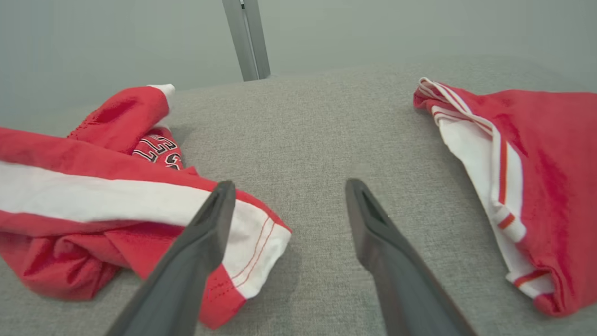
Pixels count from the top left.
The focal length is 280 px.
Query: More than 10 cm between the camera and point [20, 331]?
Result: Yes
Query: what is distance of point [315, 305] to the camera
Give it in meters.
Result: Roughly 0.154 m
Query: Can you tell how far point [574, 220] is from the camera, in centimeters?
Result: Roughly 15.3 cm
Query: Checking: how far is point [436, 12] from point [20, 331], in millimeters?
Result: Roughly 810 mm
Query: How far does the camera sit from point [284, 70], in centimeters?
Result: Roughly 70.7 cm
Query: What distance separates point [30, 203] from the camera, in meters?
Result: Roughly 0.160 m
